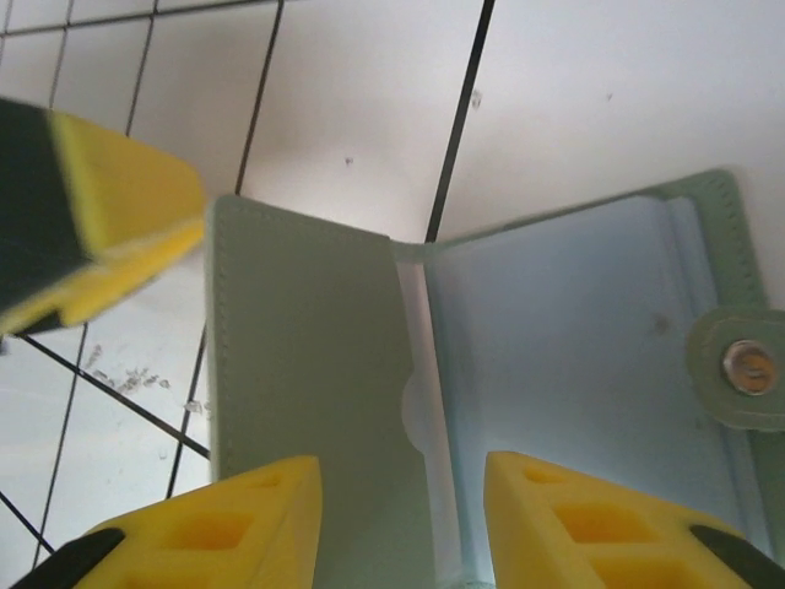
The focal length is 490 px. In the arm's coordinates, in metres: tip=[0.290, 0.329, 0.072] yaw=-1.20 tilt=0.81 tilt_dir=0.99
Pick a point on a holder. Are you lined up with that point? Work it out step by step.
Holder: pixel (320, 369)
Where the gripper would land if lowered vertically: (501, 444)
Gap right in the picture ≈ -0.023 m
Gap up in the picture ≈ 0.022 m
Picture right, in the arm's axes = (cos(yaw), sin(yaw)) = (cos(-1.20), sin(-1.20)) = (0.362, -0.932)
Picture up, in the arm's axes = (-sin(yaw), cos(yaw)) = (0.932, 0.362)
Move = gap right · picture right + gap up · picture up = -0.023 · (0.362, -0.932) + 0.022 · (0.932, 0.362) = (0.012, 0.029) m
Goal = tip + move = (0.290, 0.329) + (0.012, 0.029) = (0.302, 0.358) m
Length of the move = √(0.012² + 0.029²) = 0.031 m
Lined up (within 0.02 m)? 0.031 ≥ 0.02, so no
